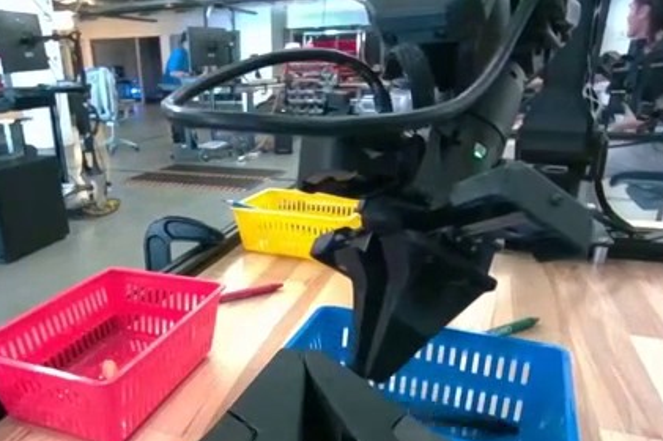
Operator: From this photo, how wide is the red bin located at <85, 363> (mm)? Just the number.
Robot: 160
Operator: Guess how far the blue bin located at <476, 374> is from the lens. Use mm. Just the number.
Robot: 317
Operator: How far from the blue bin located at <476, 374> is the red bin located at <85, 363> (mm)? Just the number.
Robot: 282
